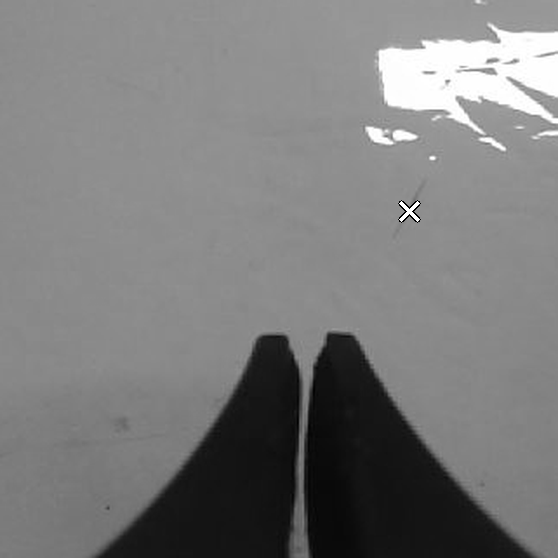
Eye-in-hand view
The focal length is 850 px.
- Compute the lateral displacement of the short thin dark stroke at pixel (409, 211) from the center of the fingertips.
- 1.1 inches right.
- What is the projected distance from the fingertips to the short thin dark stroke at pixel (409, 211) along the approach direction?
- 3.9 inches.
